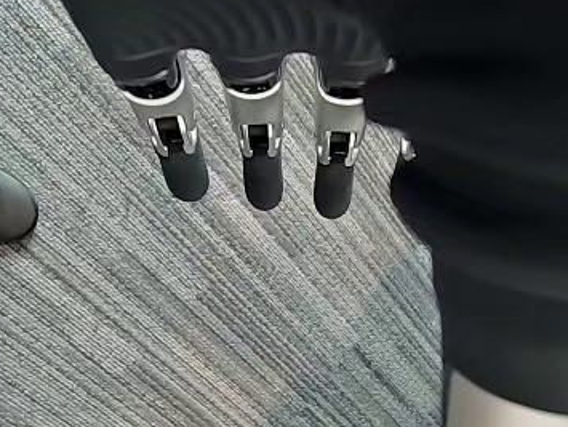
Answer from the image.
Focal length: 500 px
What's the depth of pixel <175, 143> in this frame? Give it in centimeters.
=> Looks like 17.2 cm.
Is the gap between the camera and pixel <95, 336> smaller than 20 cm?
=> No
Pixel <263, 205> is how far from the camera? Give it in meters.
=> Close to 0.216 m.
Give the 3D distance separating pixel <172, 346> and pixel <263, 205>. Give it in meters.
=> Around 0.382 m, point to point.
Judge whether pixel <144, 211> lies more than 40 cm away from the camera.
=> Yes
